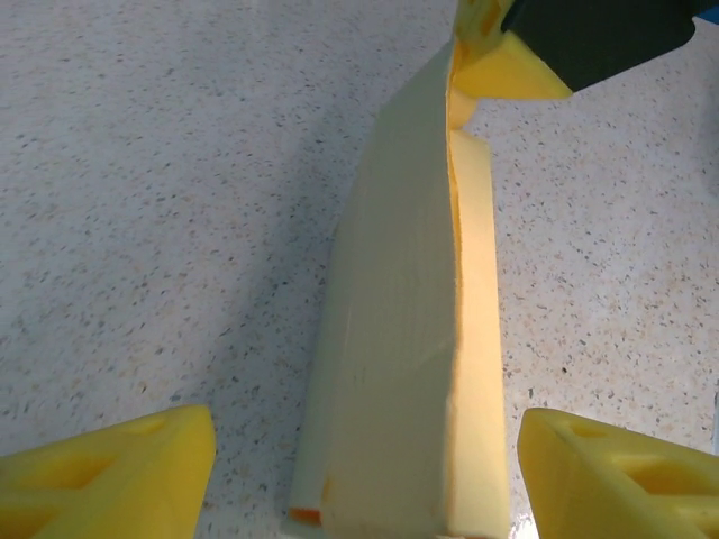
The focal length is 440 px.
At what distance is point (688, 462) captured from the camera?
2.63 inches

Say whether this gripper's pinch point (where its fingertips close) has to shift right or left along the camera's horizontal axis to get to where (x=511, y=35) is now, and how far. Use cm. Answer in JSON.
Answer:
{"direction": "right", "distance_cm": 4.2}

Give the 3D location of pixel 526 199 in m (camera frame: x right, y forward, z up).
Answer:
(0.116, 0.303, 0.048)

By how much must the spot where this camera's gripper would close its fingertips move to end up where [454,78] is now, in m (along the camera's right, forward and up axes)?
(0.032, 0.061, 0.102)

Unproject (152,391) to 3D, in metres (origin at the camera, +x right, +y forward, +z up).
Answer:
(-0.102, 0.214, -0.060)

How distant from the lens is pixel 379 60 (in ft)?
1.182

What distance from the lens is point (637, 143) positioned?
0.345 meters

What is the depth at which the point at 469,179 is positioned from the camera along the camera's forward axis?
0.523 feet

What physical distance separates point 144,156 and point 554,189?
28.1cm

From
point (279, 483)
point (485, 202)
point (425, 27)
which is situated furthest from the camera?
point (425, 27)

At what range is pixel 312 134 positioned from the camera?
0.311m

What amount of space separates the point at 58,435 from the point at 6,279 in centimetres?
9.4

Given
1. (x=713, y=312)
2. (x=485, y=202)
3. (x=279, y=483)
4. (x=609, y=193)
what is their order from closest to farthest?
1. (x=485, y=202)
2. (x=279, y=483)
3. (x=713, y=312)
4. (x=609, y=193)

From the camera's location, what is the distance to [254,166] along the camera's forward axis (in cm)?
29.0

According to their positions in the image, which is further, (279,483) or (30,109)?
(30,109)

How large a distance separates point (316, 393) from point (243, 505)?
0.191ft

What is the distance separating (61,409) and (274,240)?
5.37 inches

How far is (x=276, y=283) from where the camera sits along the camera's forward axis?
0.822 ft

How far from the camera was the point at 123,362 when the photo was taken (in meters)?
0.219

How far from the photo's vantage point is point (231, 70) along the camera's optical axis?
0.334 metres

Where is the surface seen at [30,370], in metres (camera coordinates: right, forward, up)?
(-0.161, 0.212, -0.050)

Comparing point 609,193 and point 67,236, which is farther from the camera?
point 609,193

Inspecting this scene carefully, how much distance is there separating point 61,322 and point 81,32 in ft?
0.808

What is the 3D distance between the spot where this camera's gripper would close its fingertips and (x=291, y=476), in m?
0.131

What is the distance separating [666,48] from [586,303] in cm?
16.9

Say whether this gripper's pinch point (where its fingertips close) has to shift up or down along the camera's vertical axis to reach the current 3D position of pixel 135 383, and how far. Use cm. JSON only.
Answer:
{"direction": "down", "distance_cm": 2.2}

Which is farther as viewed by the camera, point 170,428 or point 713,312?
point 713,312
